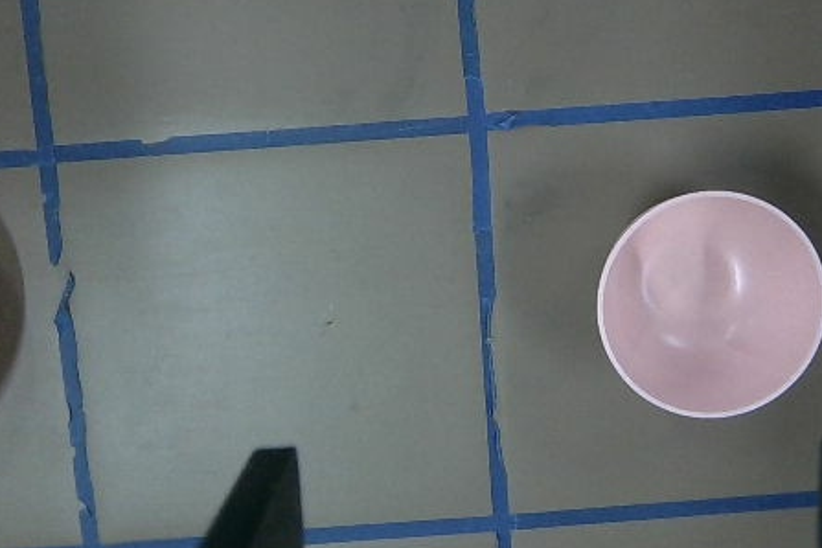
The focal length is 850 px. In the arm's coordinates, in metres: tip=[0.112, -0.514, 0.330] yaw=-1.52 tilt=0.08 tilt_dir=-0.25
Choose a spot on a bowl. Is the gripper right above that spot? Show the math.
Bowl: pixel (714, 280)
Going straight down, the gripper lands at: (505, 240)
Gap right in the picture: about 0.117 m
Gap up in the picture: about -0.025 m
Picture right, in the arm's axes = (cos(yaw), sin(yaw)) = (cos(-1.52), sin(-1.52)) = (0.051, -0.999)
Picture up, in the arm's axes = (-sin(yaw), cos(yaw)) = (0.999, 0.051)
Move = gap right * picture right + gap up * picture up = 0.117 * (0.051, -0.999) + (-0.025) * (0.999, 0.051) = (-0.019, -0.118) m
New position = tip + move = (0.112, -0.514) + (-0.019, -0.118) = (0.093, -0.632) m
Length of the move = sqrt((-0.019)^2 + (-0.118)^2) = 0.120 m
Lined up (within 0.02 m)? 0.120 >= 0.02, so no
